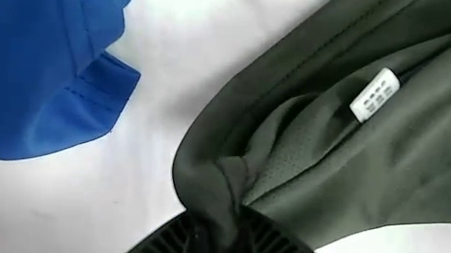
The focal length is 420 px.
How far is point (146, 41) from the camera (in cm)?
15.1
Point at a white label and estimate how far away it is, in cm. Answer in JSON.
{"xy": [375, 93], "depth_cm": 14.9}
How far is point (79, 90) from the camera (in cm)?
15.4
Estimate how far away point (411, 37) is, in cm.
14.7
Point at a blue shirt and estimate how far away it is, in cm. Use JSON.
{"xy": [26, 27], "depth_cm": 12.6}
